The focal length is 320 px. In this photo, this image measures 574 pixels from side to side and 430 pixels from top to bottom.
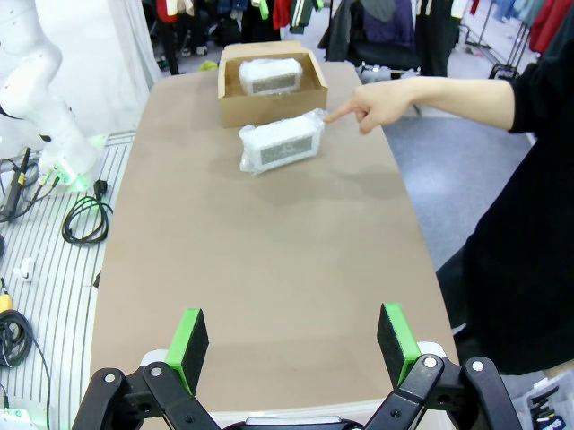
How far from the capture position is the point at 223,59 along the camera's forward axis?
759mm

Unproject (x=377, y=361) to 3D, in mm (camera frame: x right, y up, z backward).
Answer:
(135, -210, -448)

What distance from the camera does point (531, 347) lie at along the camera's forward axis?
433 mm

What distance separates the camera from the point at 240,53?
78.6 cm

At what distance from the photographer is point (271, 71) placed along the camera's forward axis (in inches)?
29.10

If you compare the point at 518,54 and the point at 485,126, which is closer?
the point at 485,126

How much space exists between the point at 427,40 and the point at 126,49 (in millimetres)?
1998

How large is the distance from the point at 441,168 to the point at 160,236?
1836 mm

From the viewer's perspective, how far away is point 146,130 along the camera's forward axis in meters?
0.74

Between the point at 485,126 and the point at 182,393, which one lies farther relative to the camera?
the point at 485,126

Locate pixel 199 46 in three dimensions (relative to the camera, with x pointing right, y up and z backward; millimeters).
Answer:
(-800, 1608, -2630)

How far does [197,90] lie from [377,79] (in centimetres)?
201.8

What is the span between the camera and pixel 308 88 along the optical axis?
81.6 centimetres

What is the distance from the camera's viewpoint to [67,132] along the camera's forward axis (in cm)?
73.4

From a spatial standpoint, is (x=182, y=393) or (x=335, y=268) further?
(x=335, y=268)

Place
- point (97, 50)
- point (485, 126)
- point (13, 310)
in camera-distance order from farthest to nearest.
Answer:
point (485, 126) → point (97, 50) → point (13, 310)

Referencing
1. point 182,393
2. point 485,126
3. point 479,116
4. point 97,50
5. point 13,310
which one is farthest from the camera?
point 485,126

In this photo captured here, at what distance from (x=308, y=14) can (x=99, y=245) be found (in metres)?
1.46

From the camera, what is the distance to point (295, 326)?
48.3cm

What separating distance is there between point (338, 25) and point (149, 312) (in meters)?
2.13

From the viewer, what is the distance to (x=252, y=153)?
0.61m

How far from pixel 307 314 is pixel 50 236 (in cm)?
72.8

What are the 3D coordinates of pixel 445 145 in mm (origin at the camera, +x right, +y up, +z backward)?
(1085, 521, -2024)
